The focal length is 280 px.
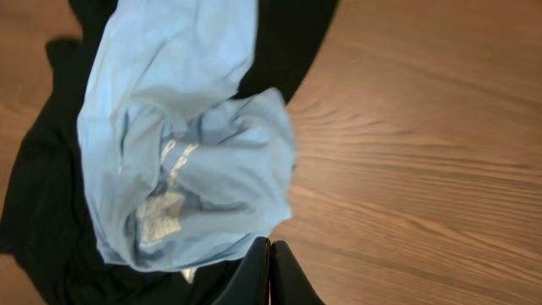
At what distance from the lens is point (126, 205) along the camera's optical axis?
329 mm

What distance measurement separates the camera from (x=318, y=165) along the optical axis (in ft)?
1.273

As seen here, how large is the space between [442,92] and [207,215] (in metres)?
0.369

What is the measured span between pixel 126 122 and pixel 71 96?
0.084m

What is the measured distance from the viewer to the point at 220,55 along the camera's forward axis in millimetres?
348

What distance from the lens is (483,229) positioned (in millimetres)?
404

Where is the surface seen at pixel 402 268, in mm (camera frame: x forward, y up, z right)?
(398, -167, 190)

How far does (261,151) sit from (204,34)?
166 millimetres

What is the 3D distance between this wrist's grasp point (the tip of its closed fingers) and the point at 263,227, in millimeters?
260

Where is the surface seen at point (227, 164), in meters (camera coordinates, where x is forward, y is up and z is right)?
(0.336, -0.014, -0.055)

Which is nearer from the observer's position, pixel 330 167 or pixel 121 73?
pixel 121 73

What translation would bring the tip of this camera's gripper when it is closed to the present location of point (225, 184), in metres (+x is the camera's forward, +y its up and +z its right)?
(0.243, -0.004, -0.056)

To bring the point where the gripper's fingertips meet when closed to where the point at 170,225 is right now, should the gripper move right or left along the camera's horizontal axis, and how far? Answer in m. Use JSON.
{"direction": "left", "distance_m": 0.120}

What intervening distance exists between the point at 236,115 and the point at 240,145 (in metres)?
0.038

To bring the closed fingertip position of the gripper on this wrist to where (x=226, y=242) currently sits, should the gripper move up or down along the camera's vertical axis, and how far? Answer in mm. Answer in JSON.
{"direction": "down", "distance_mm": 78}

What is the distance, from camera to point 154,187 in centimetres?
33.5

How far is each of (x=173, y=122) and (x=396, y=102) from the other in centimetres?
30.7

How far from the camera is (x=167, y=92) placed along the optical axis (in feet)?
1.113

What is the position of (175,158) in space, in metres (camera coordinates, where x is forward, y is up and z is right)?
(0.336, -0.007, -0.118)

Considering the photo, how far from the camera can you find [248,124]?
0.344m

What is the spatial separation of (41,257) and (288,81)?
0.399 meters

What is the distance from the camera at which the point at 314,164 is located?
0.388 metres

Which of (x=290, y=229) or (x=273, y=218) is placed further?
(x=290, y=229)

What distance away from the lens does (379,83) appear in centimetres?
39.1
